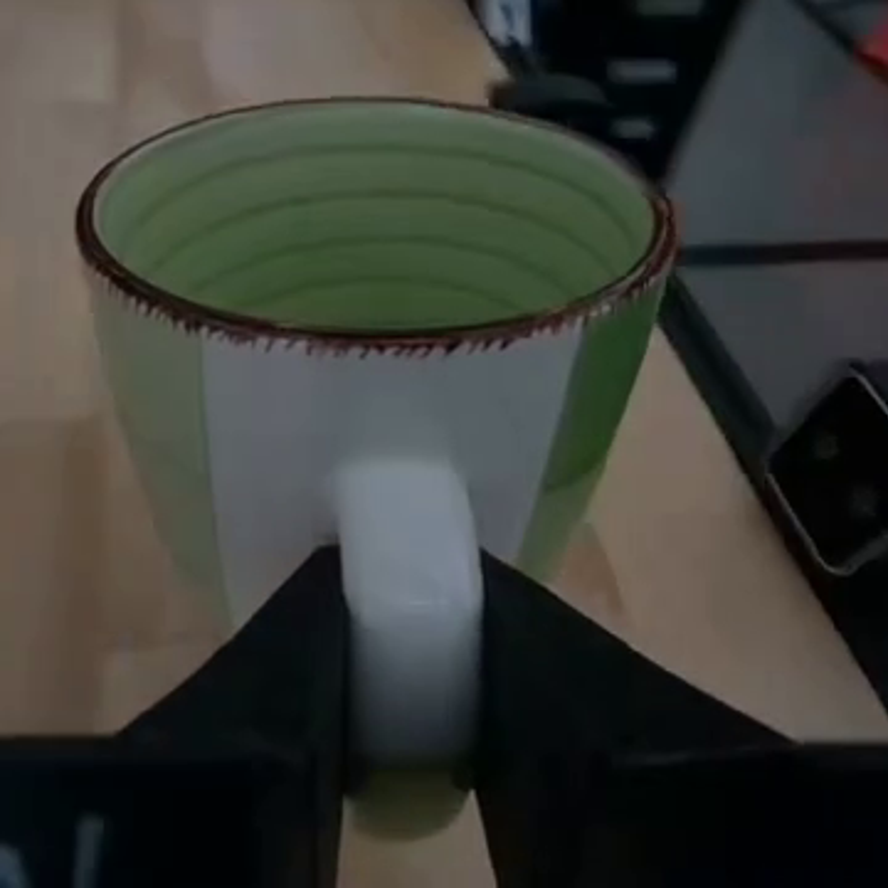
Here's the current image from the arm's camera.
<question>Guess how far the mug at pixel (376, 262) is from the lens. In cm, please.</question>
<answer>It's about 15.9 cm away.</answer>
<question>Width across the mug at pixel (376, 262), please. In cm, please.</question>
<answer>Something like 7.5 cm.</answer>
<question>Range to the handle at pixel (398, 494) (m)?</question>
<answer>0.095 m or so.</answer>
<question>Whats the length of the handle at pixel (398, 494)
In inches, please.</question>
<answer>close to 1.4 in</answer>
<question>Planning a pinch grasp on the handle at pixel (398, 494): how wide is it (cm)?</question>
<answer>Probably around 1.4 cm.</answer>
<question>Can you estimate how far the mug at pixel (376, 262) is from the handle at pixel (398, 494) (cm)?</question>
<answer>Close to 7.7 cm.</answer>
